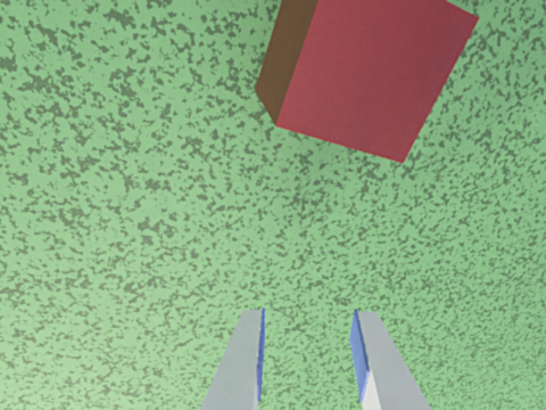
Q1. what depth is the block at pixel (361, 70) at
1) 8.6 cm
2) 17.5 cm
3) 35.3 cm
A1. 1) 8.6 cm

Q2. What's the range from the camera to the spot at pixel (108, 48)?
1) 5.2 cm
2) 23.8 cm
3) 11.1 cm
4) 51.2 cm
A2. 3) 11.1 cm

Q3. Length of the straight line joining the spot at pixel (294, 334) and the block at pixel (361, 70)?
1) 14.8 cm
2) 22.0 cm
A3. 1) 14.8 cm

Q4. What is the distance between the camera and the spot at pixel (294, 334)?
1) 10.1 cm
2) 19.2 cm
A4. 2) 19.2 cm

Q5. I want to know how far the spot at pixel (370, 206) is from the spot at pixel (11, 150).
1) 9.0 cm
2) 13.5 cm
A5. 2) 13.5 cm

